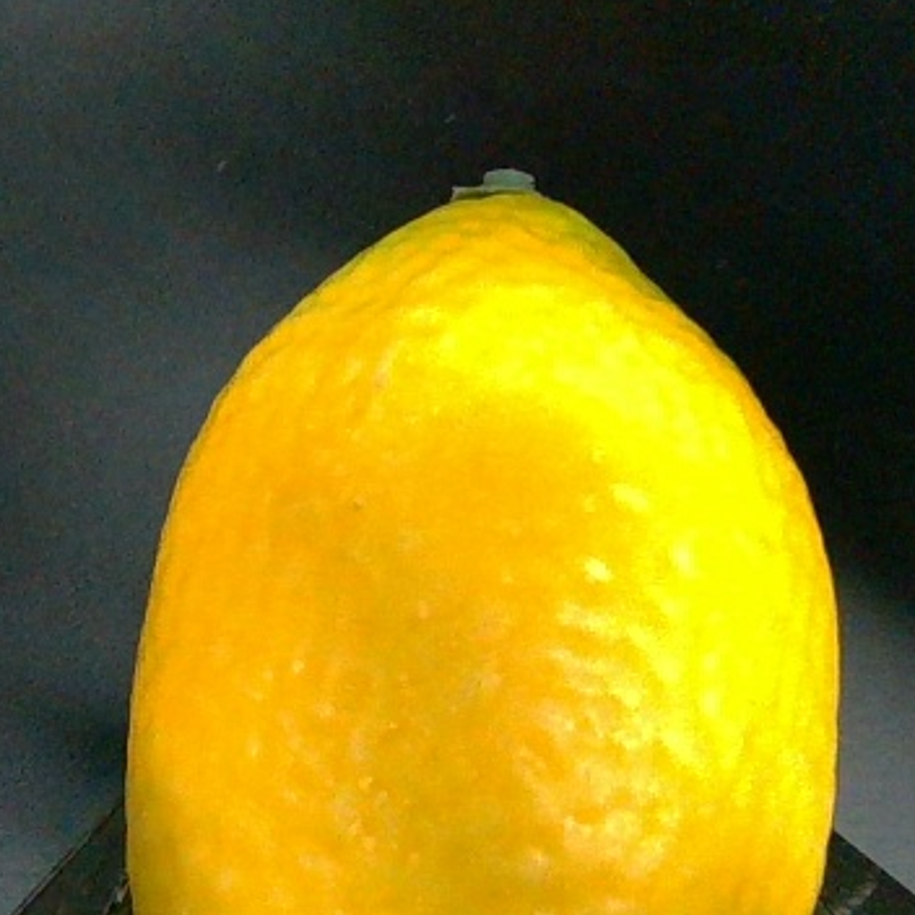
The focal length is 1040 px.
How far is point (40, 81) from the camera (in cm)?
15.2
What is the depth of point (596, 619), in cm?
6.3
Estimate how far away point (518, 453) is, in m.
0.064
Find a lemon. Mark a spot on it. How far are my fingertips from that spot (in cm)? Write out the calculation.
Where the fingertips would meet: pixel (437, 798), depth: about 10.0 cm
Lemon: pixel (487, 687), depth: about 6.2 cm
Forward = object depth - fingertip depth = 6.2 - 10.0 = -3.8 cm
Right of the fingertips: about 0.0 cm
Down from the fingertips: about -1.5 cm
Straight-line distance = sqrt(forward^2 + right^2 + down^2) = sqrt((-3.8)^2 + 0.0^2 + (-1.5)^2) = 4.1 cm
